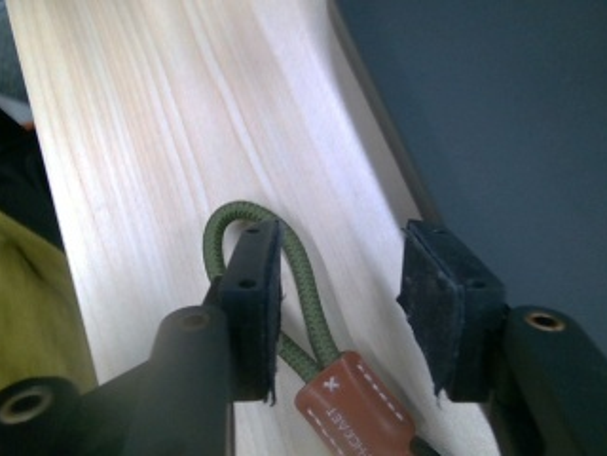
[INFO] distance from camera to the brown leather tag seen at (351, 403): 128 mm
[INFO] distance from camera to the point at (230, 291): 73 mm
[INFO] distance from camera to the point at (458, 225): 141 mm
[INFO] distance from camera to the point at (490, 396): 71 mm
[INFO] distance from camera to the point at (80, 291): 161 mm
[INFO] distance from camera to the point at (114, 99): 176 mm
